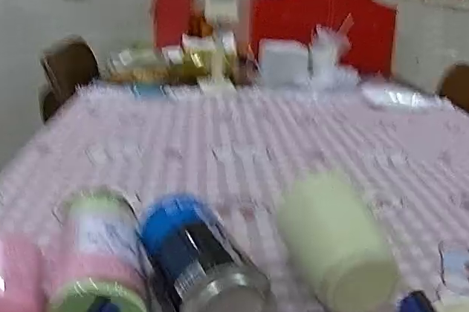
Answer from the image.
Prompt: Would sliding the pink cup at pixel (3, 267) rightward in the image start closing the horizontal gap to the pale green cup at pixel (337, 247)?
Response: yes

Prompt: After a quarter turn counterclockwise, is the pink cup at pixel (3, 267) below or above the pale green cup at pixel (337, 247)?
Response: below

